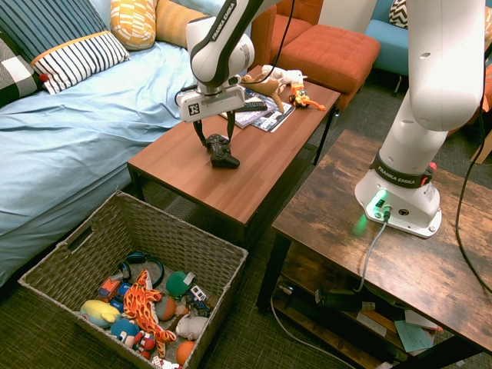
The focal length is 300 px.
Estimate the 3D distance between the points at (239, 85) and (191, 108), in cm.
15.2
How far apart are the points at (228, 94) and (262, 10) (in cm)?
31.0
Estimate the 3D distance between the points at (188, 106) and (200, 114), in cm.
4.4
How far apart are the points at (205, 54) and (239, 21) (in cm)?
10.4
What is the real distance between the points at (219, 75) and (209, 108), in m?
0.204
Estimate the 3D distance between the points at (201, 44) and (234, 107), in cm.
26.9
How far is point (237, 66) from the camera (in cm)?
70.9
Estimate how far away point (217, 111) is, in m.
0.886
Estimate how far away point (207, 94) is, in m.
0.836
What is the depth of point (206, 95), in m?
0.839
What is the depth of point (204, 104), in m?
0.855
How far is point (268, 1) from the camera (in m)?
0.575
